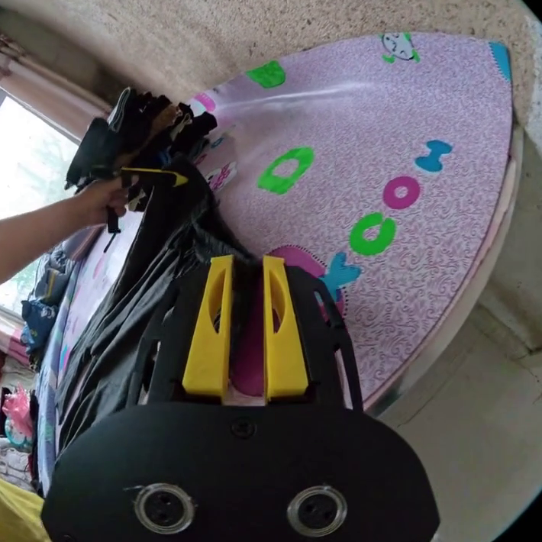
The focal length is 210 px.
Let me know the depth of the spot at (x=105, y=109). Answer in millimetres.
819
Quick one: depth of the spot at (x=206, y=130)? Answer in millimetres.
471
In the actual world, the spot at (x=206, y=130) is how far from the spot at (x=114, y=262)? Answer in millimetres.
534
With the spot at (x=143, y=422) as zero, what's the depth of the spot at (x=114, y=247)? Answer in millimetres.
657
